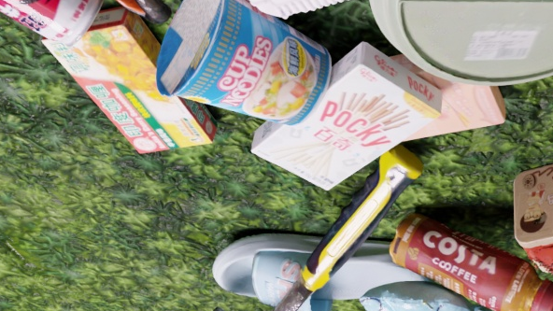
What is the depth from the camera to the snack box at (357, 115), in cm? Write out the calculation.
Opposite edges: (289, 171), (410, 70)
Real size across the line of sight ≈ 13.2 cm
Size in the image = sqrt((410 - 289)^2 + (171 - 70)^2) = 158 px
Focal length ≈ 860 px
Depth = focal length * real size / size in the image = 860 * 13.2 / 158 = 71.8 cm
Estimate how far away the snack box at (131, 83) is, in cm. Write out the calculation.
Opposite edges: (99, 14), (210, 143)
Real size across the line of sight ≈ 14.6 cm
Size in the image = sqrt((210 - 99)^2 + (143 - 14)^2) = 170 px
Depth = focal length * real size / size in the image = 860 * 14.6 / 170 = 73.9 cm
